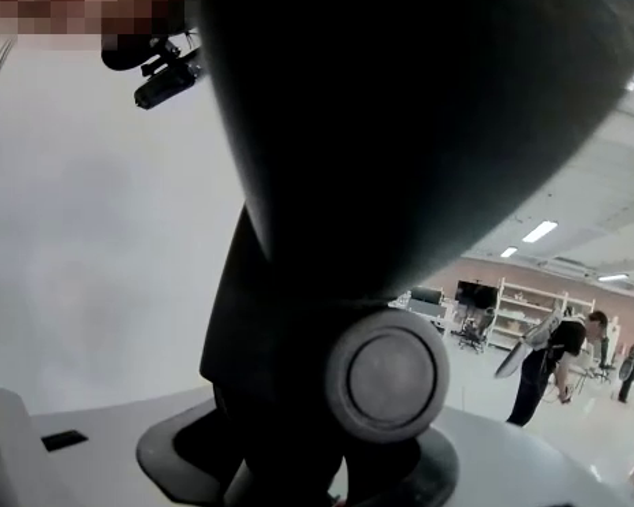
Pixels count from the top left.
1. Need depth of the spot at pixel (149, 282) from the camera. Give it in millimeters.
About 623 mm
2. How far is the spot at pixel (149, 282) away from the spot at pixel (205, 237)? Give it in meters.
About 0.288 m
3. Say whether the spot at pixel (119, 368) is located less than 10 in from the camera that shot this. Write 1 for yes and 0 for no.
0
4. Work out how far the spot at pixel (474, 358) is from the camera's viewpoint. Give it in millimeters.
About 3666 mm
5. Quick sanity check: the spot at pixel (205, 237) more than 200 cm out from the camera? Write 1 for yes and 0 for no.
0
